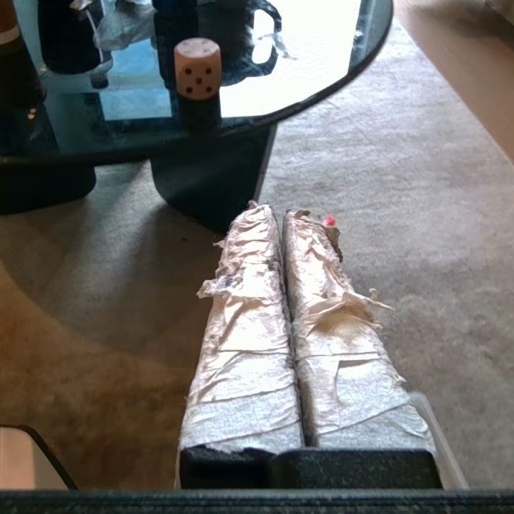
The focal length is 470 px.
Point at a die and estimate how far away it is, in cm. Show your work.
Location: (197, 68)
Edge pixels: (196, 37), (199, 102)
Apparent size = √((199 − 196)² + (102 − 37)²) = 65 px
Physical size ≈ 6.9 cm
Distance = focal length × physical size ÷ apparent size = 470 × 6.9 ÷ 65 = 49.9 cm
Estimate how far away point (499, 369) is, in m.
0.80
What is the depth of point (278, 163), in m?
1.15
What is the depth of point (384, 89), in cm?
138.5
